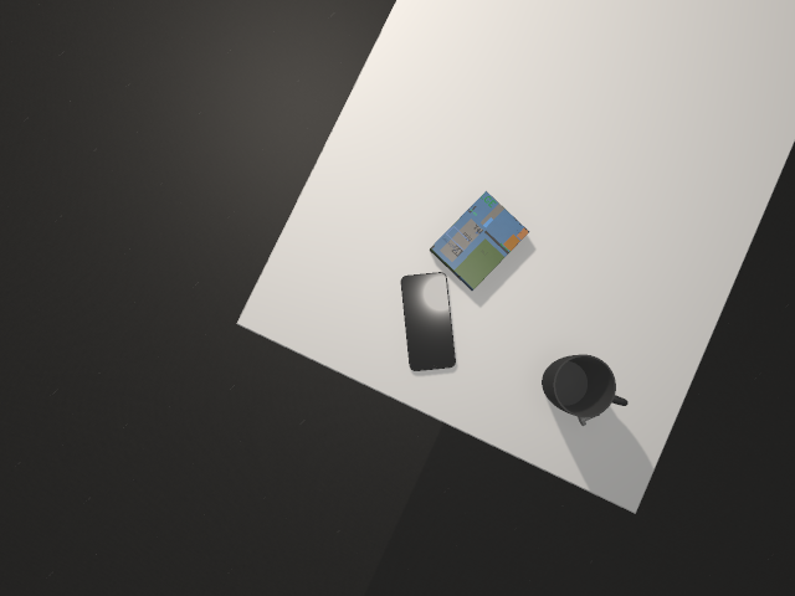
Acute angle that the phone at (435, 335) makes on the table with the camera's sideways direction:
84 degrees
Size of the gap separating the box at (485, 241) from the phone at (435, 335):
1.1 centimetres
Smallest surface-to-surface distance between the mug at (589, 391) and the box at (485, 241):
17.2 centimetres
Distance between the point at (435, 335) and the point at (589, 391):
26.6 centimetres
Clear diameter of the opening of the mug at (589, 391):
8.7 centimetres
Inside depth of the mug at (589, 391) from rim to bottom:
11.0 centimetres
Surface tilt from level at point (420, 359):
0 degrees
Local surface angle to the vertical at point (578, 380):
90 degrees
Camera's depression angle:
85 degrees
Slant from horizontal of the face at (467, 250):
0 degrees
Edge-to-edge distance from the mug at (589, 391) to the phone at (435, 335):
14.3 centimetres
